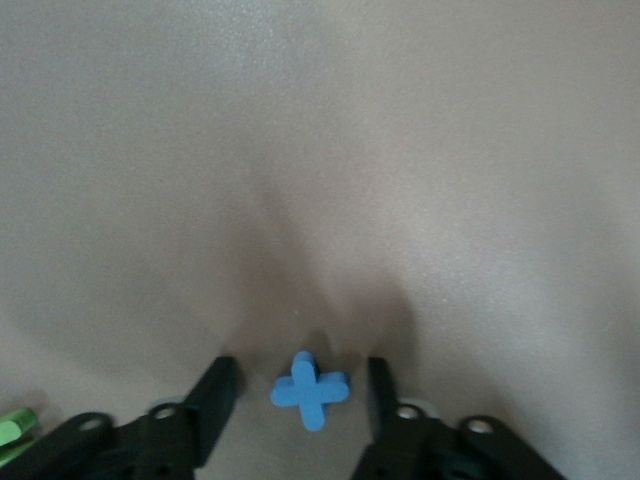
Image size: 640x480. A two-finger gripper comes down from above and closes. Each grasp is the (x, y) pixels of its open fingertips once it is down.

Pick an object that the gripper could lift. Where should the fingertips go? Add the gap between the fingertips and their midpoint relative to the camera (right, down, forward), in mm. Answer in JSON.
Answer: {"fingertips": [[260, 351], [357, 416]], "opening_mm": 46, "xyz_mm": [-5, 54, 148]}

